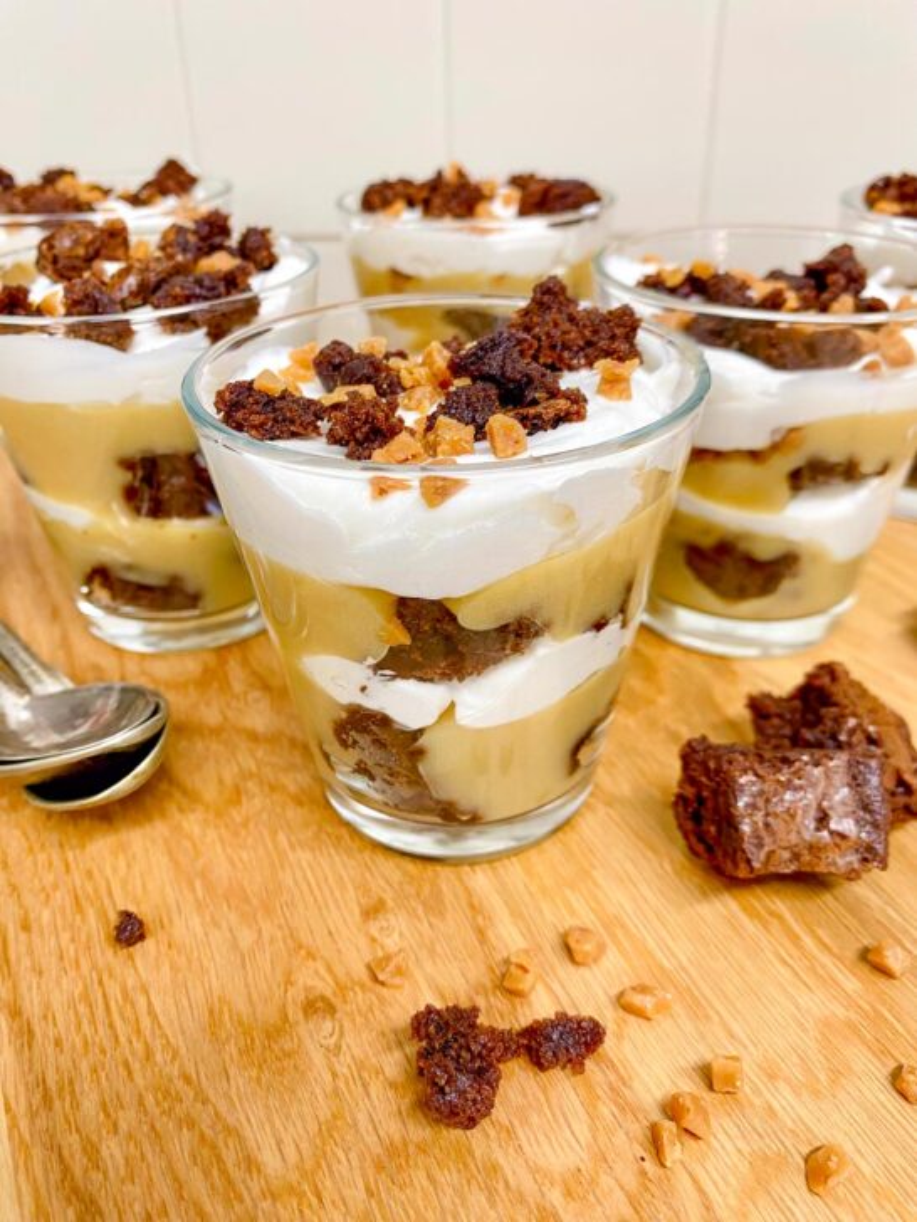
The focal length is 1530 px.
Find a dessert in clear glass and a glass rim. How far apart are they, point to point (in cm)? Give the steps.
Dessert in clear glass: pixel (450, 546), depth ~ 24.1 cm
Glass rim: pixel (459, 470), depth ~ 23.5 cm
Difference across the image ~ 1.1 cm
Depth difference = 24.1 - 23.5 = 0.6 cm
Straight-line distance = sqrt(difference across the image**2 + depth difference**2) = sqrt(1.1**2 + 0.6**2) = 1.3 cm
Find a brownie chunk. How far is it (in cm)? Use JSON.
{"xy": [783, 809], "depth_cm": 27.8}
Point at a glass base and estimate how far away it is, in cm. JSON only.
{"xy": [457, 833], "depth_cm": 28.7}
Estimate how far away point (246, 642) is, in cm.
36.7
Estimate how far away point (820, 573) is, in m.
0.341
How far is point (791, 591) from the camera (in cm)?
34.4
